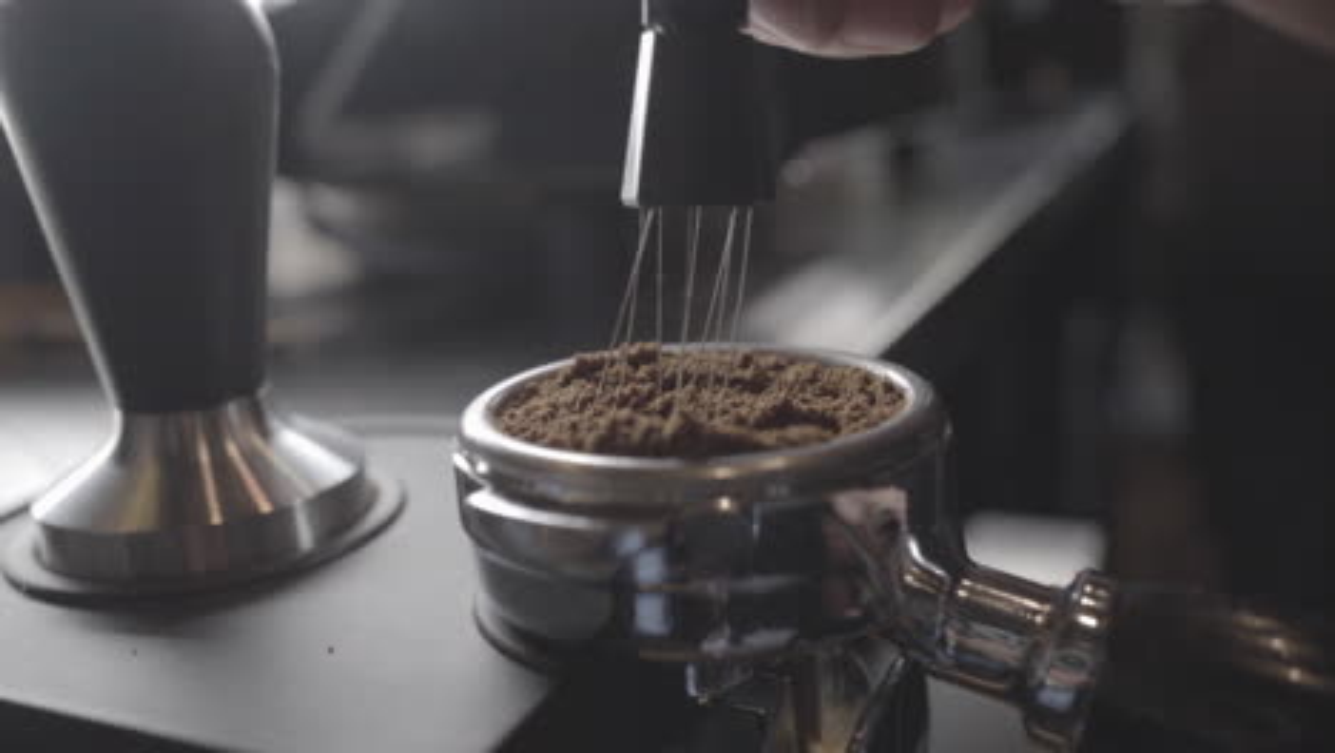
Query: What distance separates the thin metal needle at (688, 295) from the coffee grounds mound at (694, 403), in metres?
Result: Best guess: 0.023 m.
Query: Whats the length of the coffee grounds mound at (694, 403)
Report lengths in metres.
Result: around 0.058 m
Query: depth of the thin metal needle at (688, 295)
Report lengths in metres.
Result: It's about 0.276 m away.
